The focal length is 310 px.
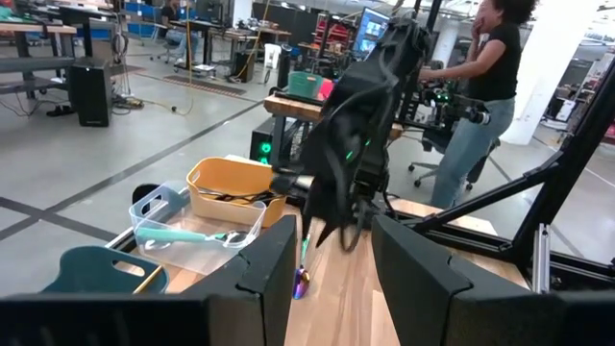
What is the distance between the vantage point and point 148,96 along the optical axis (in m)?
4.291

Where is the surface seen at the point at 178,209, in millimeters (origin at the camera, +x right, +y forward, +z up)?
(-265, 628, -68)

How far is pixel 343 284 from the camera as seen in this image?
1.774 ft

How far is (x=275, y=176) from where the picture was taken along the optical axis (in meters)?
0.493

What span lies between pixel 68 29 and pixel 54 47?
35.1 cm

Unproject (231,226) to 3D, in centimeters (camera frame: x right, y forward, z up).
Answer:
(-15.7, 62.4, -10.2)

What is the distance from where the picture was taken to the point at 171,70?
18.605 ft

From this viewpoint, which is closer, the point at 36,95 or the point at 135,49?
the point at 36,95

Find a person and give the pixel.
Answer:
(485, 96)

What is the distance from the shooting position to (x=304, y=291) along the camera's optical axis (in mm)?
506

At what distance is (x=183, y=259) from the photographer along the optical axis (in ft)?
1.684

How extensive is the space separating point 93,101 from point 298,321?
348.1cm

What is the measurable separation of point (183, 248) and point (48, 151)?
2.766 meters

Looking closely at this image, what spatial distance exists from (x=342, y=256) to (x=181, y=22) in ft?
19.777

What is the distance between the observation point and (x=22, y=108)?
315.3 centimetres

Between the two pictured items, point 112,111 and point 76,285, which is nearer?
point 76,285

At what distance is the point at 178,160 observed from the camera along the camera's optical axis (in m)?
2.755
